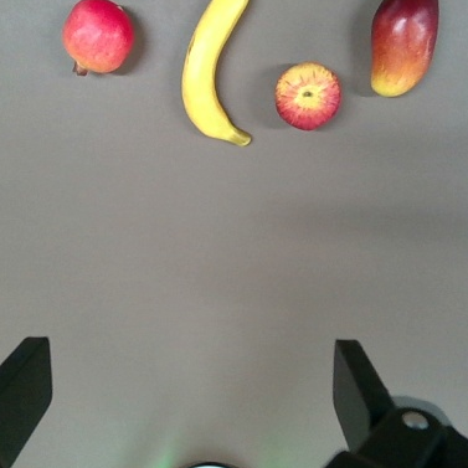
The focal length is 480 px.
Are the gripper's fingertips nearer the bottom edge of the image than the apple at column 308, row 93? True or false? True.
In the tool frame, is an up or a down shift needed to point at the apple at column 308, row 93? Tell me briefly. Move the gripper up.
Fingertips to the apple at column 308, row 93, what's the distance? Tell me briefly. 38.8 cm in a straight line.
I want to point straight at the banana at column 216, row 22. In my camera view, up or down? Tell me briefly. The gripper should go up.
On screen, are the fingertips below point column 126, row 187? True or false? True.
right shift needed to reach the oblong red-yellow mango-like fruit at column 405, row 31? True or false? True.
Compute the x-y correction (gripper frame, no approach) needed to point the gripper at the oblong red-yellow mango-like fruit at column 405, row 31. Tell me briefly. The gripper should go 19.7 cm right and 18.8 cm up.
